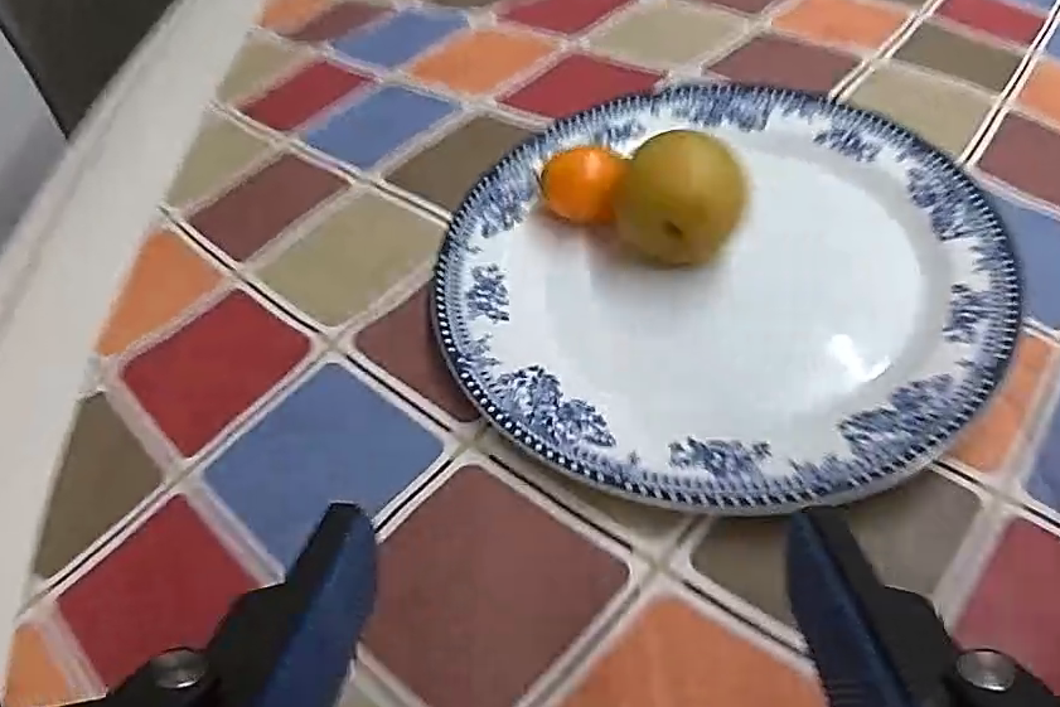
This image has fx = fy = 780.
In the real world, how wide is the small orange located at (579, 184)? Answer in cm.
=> 3.0 cm
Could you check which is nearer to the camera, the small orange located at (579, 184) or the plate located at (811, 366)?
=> The plate
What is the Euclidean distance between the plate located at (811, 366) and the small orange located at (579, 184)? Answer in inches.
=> 4.3 in
